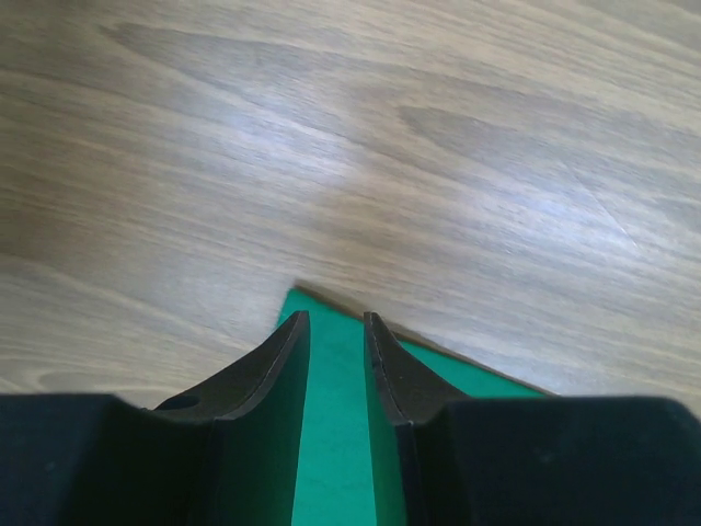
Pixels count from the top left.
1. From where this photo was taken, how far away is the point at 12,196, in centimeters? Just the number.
18.8
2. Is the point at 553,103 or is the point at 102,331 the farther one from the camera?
point at 102,331
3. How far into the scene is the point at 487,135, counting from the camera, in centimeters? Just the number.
17.3
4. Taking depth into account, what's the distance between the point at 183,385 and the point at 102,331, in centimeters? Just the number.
4.6
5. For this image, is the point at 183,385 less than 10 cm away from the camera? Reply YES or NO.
NO
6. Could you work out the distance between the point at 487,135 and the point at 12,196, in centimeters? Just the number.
20.7
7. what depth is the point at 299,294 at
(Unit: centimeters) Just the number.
19.5
